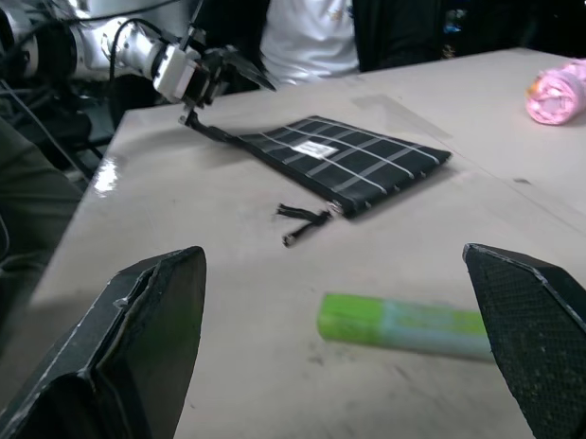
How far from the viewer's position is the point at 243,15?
801 millimetres

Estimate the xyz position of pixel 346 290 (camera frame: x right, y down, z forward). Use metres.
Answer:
(0.034, 0.046, 0.239)

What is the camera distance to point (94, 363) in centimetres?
5.5

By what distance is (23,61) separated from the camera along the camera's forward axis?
0.391 metres

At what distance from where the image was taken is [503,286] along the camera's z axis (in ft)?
0.273

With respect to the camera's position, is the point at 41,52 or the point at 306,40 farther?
the point at 306,40

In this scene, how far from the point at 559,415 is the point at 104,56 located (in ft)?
1.740

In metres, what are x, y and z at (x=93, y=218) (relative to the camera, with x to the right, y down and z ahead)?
(-0.194, -0.001, 0.359)

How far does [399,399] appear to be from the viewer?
0.176 meters

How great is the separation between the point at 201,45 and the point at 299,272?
0.305 m

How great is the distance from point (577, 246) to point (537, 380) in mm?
233

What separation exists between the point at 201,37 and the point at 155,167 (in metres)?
0.157

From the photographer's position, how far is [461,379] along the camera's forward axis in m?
0.181

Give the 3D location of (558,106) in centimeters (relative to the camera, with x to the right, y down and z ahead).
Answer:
(30.4, -13.0, 42.3)

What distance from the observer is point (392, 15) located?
0.948m

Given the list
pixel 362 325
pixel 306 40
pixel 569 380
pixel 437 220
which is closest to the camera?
pixel 569 380

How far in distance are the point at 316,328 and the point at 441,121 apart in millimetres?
359

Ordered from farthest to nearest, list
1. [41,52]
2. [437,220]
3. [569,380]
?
[41,52] > [437,220] > [569,380]

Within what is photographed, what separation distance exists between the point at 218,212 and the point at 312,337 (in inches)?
6.53

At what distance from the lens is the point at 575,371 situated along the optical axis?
6.2cm

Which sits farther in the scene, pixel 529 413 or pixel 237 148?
pixel 237 148

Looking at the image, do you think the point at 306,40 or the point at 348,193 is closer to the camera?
the point at 348,193

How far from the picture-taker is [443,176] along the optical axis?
350 millimetres
